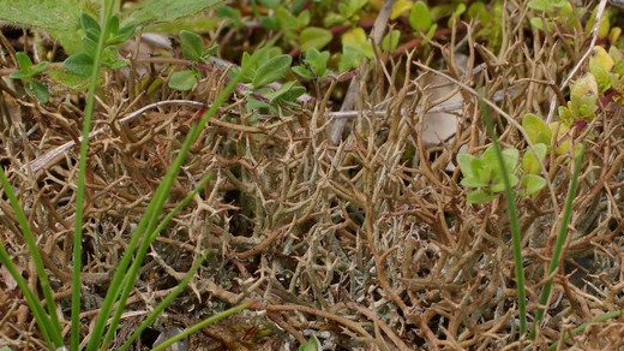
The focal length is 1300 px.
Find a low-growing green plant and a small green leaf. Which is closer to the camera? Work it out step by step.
Low-growing green plant: at (501, 172), depth ≈ 20.0 cm
Small green leaf: at (184, 1), depth ≈ 23.8 cm
Comparison: 20.0 < 23.8
Closer to the camera: low-growing green plant
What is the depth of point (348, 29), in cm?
26.7
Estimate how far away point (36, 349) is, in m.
0.205
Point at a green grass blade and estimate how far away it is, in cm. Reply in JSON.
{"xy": [139, 251], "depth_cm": 18.8}
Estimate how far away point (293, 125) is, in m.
0.235
